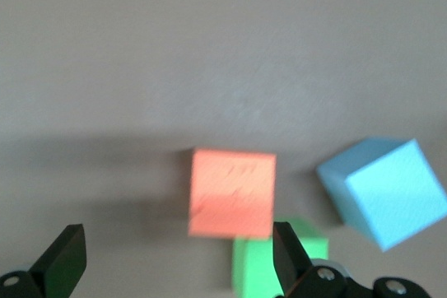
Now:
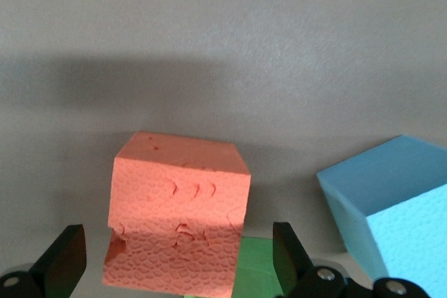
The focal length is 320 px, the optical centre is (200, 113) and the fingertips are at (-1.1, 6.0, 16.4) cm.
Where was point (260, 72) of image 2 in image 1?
[270, 104]
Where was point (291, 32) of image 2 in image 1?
[287, 77]
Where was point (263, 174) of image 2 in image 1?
[279, 171]
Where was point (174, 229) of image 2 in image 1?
[231, 193]
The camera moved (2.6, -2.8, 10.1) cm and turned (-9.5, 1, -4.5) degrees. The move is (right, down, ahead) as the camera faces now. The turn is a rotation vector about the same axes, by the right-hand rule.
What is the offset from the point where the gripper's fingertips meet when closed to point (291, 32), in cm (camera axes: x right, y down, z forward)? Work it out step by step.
Match in image 1: (287, 77)
Lens distortion: small
With the camera's turn undone = (287, 77) rotated by (9.5, -1, 4.5) degrees = (288, 29)
Shift in x = 288 - 291 = -3 px, too small to triangulate
Estimated depth ~ 18.2 cm
Right of the camera = (x - centre x) * depth / focal length = (291 - 200) * 18.2 / 320 = 5.2 cm
Down from the camera = (y - centre y) * depth / focal length = (32 - 113) * 18.2 / 320 = -4.6 cm
Offset = (right, down, depth) - fingertips = (5.2, -4.6, 18.2) - (-1.1, 6.0, 16.4) = (6.3, -10.6, 1.8) cm
Is that point where the fingertips would close? no
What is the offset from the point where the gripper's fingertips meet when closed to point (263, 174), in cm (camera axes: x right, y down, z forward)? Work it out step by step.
Match in image 1: (279, 171)
Lens distortion: small
With the camera's turn undone = (279, 171) rotated by (9.5, -1, 4.5) degrees = (269, 123)
Shift in y = 123 - 174 = -51 px
Pixels from centre = 123 - 113 = 10 px
Depth = (focal length * move down - pixels from centre * move ahead) / shift = (320 * (-2.8) - 10 * 10.1) / (-51) = (-896 - 101) / (-51) = -997 / (-51) = 19.5 cm
Right of the camera = (x - centre x) * depth / focal length = (263 - 200) * 19.5 / 320 = 3.8 cm
Down from the camera = (y - centre y) * depth / focal length = (174 - 113) * 19.5 / 320 = 3.7 cm
Offset = (right, down, depth) - fingertips = (3.8, 3.7, 19.5) - (-1.1, 6.0, 16.4) = (4.9, -2.3, 3.1) cm
Is that point where the fingertips would close? no
